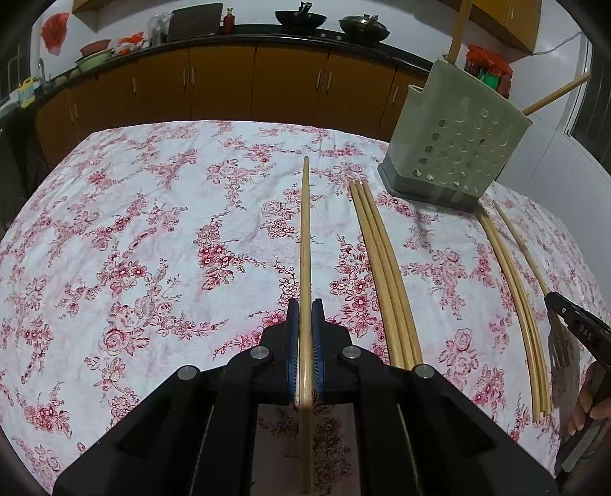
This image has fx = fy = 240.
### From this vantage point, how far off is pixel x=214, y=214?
About 17.1 centimetres.

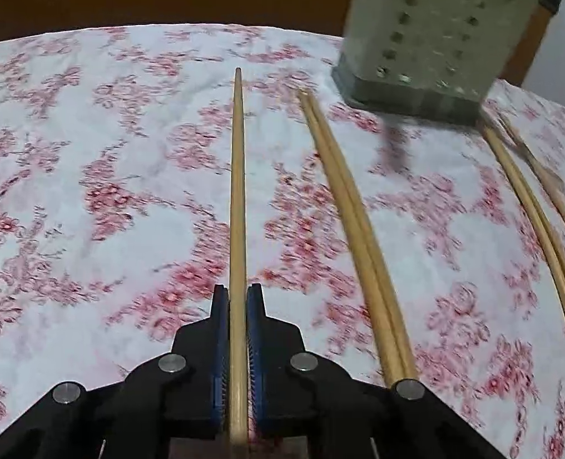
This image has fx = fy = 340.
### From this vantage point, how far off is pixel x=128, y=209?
About 15.0 centimetres.

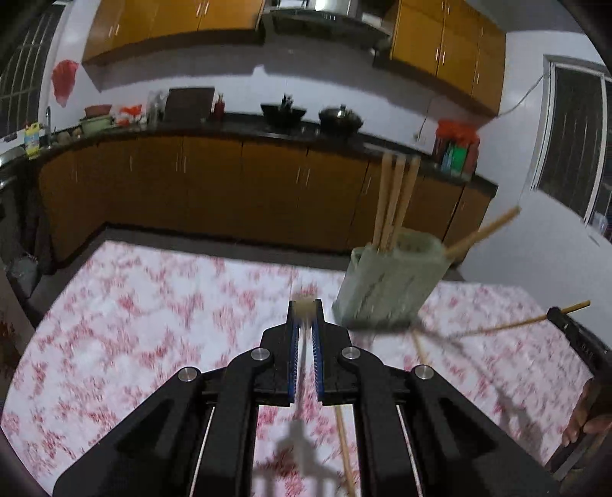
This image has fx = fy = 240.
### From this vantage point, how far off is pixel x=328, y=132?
About 148.7 centimetres.

